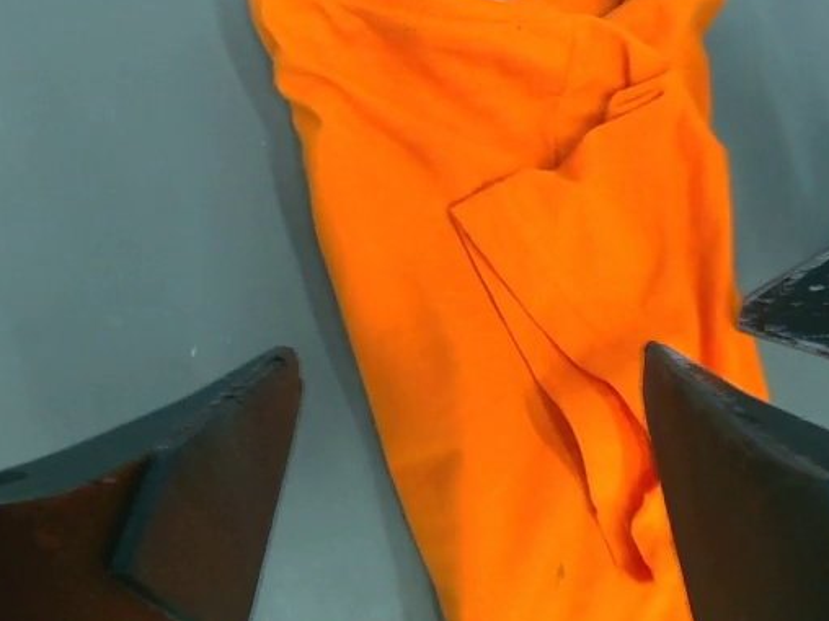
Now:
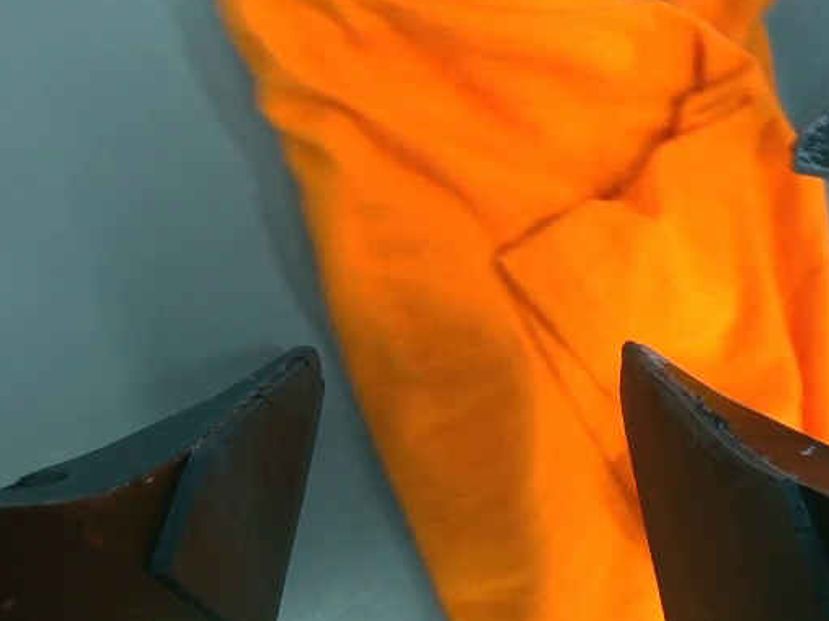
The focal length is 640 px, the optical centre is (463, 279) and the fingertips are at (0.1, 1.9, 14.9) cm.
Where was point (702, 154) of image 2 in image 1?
[622, 137]
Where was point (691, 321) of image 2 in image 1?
[608, 269]
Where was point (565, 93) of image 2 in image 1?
[510, 85]
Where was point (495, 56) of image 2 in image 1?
[451, 53]
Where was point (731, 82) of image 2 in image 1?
[652, 81]
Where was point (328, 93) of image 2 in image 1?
[322, 74]
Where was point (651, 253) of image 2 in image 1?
[577, 212]
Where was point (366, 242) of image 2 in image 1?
[347, 187]
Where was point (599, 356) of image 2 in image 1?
[530, 292]
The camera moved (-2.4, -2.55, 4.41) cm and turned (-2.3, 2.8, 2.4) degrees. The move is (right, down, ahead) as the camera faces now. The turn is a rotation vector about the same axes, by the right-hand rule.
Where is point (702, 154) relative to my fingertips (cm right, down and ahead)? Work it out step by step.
In image 1: (622, 137)
Lens distortion: small
With the camera's turn undone = (622, 137) rotated by (2.3, -2.8, -2.4) degrees = (584, 106)
Shift in x = 584 − 702 = -118 px
Pixels from centre = 584 − 463 = 121 px
Depth = (focal length × move right − pixels from centre × move ahead) ÷ shift = (640 × (-2.4) − 121 × 4.41) ÷ (-118) = (-1536 − 533.61) ÷ (-118) = -2069.61 ÷ (-118) = 17.5 cm
Right of the camera = (x − centre x) × depth ÷ focal length = (702 − 463) × 17.5 ÷ 640 = 6.5 cm
Down from the camera = (y − centre y) × depth ÷ focal length = (154 − 279) × 17.5 ÷ 640 = -3.4 cm
Offset = (right, down, depth) − fingertips = (6.5, -3.4, 17.5) − (0.1, 1.9, 14.9) = (6.4, -5.3, 2.6) cm
Between the fingers? no
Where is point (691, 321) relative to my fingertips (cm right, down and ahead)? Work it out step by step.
In image 1: (608, 269)
Lens distortion: small
With the camera's turn undone = (608, 269) rotated by (2.3, -2.8, -2.4) degrees = (575, 238)
Shift in x = 575 − 691 = -116 px
Pixels from centre = 575 − 463 = 112 px
Depth = (focal length × move right − pixels from centre × move ahead) ÷ shift = (640 × (-2.4) − 112 × 4.41) ÷ (-116) = (-1536 − 493.92) ÷ (-116) = -2029.92 ÷ (-116) = 17.5 cm
Right of the camera = (x − centre x) × depth ÷ focal length = (691 − 463) × 17.5 ÷ 640 = 6.2 cm
Down from the camera = (y − centre y) × depth ÷ focal length = (321 − 279) × 17.5 ÷ 640 = 1.1 cm
Offset = (right, down, depth) − fingertips = (6.2, 1.1, 17.5) − (0.1, 1.9, 14.9) = (6.1, -0.8, 2.6) cm
Between the fingers? no
